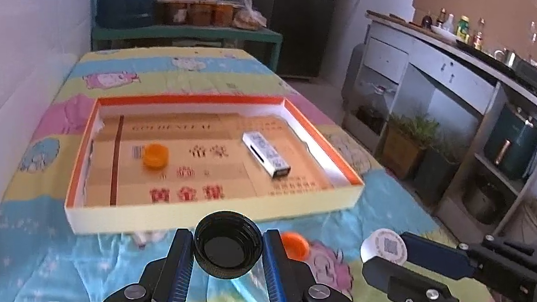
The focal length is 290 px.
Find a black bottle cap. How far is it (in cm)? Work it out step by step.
Location: (228, 254)
Edge pixels: (228, 211), (228, 279)
Size in pixels = 279 - 211 = 68 px
Real size ≈ 3.1 cm
Distance from the camera = focal length · real size / size in pixels = 290 · 3.1 / 68 = 13.2 cm
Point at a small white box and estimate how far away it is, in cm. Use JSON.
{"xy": [266, 154], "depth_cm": 34.5}
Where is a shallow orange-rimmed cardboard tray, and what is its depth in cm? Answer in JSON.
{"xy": [150, 179], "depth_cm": 29.6}
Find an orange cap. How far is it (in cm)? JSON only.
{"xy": [155, 155], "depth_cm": 31.0}
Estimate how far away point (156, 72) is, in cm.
59.0
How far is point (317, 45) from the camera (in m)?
2.250
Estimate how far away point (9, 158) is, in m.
0.263
